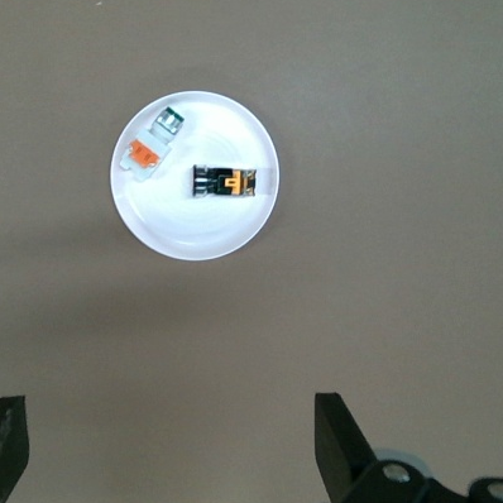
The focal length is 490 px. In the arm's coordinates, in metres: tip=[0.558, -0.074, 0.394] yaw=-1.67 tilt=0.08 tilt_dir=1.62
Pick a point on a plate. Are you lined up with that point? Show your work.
Plate: at (183, 226)
Where the gripper would land: (216, 233)
Gap right in the image: about -0.038 m
Gap up in the image: about 0.008 m
Image right, in the arm's axes = (cos(yaw), sin(yaw)) = (cos(-1.67), sin(-1.67)) = (-0.099, -0.995)
Image up, in the arm's axes = (-sin(yaw), cos(yaw)) = (0.995, -0.099)
Move = gap right * image right + gap up * image up = -0.038 * (-0.099, -0.995) + 0.008 * (0.995, -0.099) = (0.012, 0.037) m
New position = tip + move = (0.558, -0.074) + (0.012, 0.037) = (0.570, -0.037) m
Distance to move = sqrt(0.012^2 + 0.037^2) = 0.039 m
Lined up (within 0.02 m)? 0.039 >= 0.02, so no
